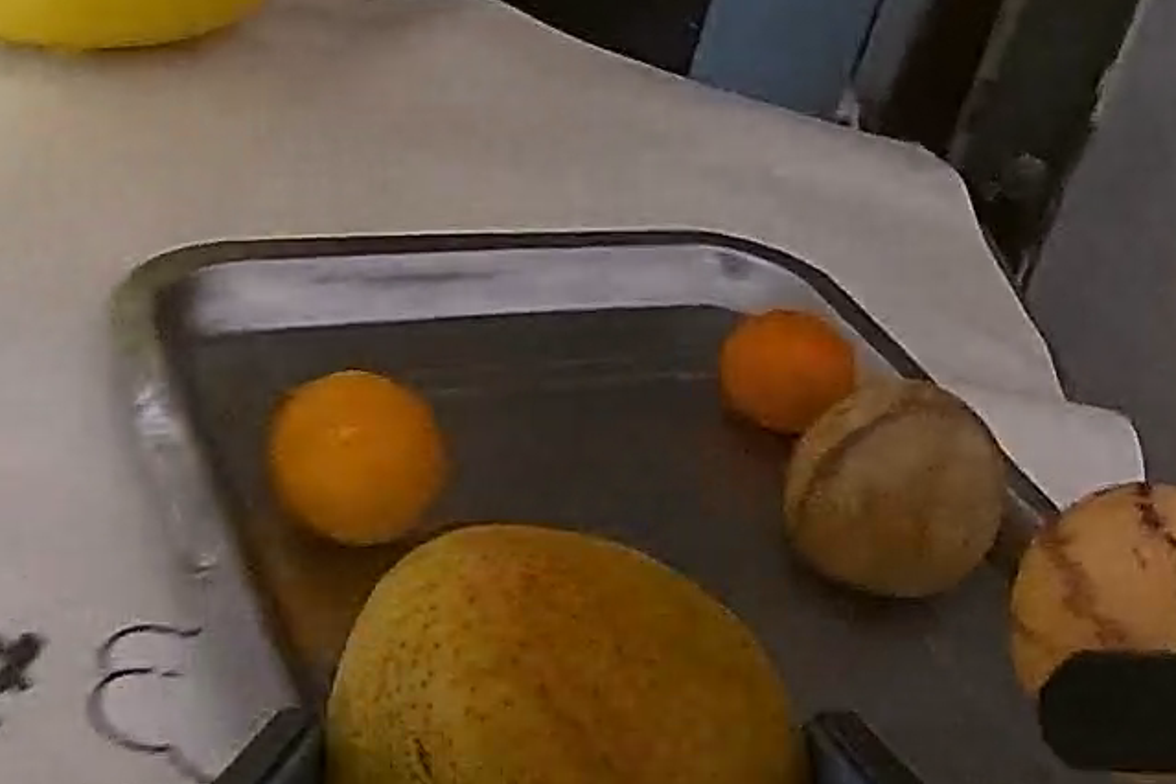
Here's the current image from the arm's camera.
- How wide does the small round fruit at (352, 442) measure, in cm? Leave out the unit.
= 3.5
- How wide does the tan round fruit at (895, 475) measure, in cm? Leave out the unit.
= 4.8
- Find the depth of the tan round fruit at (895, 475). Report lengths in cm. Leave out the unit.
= 27.9
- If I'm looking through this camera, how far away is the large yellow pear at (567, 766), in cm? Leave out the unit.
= 12.6
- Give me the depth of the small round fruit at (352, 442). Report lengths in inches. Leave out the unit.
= 10.1
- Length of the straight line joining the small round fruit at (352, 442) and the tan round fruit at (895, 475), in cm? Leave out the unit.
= 11.1
